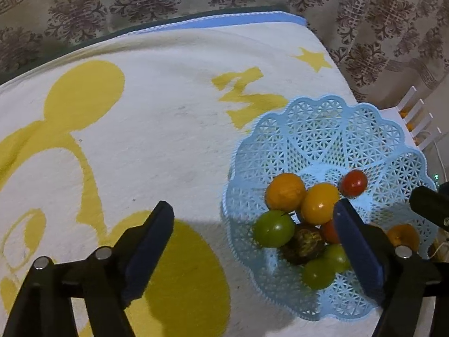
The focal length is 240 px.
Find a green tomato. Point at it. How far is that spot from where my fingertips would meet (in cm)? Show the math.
Where the fingertips would meet: at (253, 200), depth ≈ 13.1 cm
Green tomato: at (273, 228), depth ≈ 19.0 cm
Ahead = object depth − fingertip depth = 19.0 − 13.1 = 5.9 cm
Right of the fingertips ≈ 1.7 cm
Down from the fingertips ≈ 4.0 cm
Distance = √(ahead² + right² + down²) = √(5.9² + 1.7² + 4.0²) = 7.3 cm
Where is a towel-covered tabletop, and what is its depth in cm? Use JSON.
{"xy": [176, 122], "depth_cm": 27.6}
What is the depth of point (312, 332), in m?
0.175
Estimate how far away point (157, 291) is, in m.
0.190
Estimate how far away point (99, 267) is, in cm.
6.0
